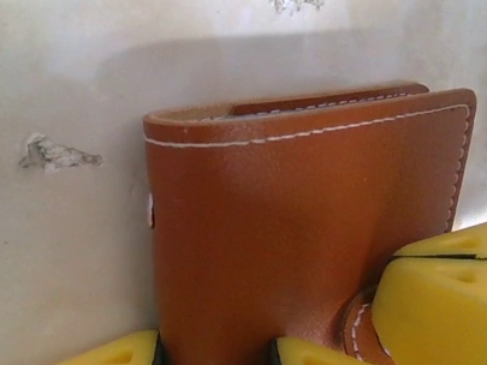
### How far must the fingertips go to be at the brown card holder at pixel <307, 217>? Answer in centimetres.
3.4 cm

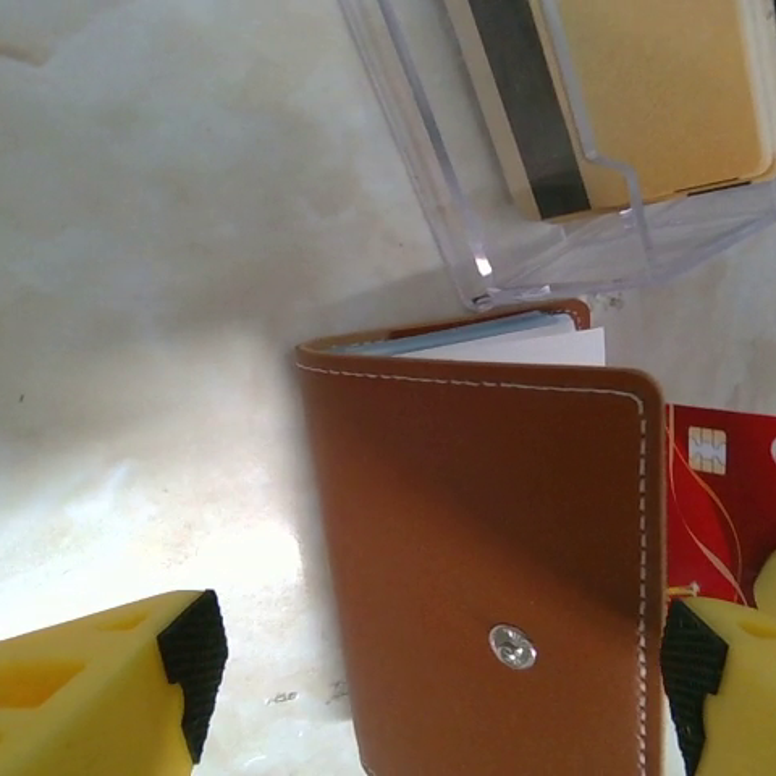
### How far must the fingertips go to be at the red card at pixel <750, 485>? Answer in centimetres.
8.7 cm

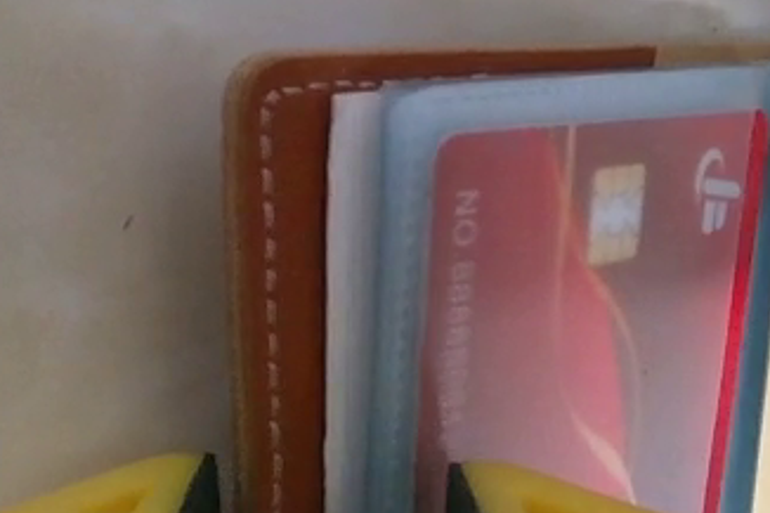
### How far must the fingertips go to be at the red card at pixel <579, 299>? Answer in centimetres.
3.4 cm

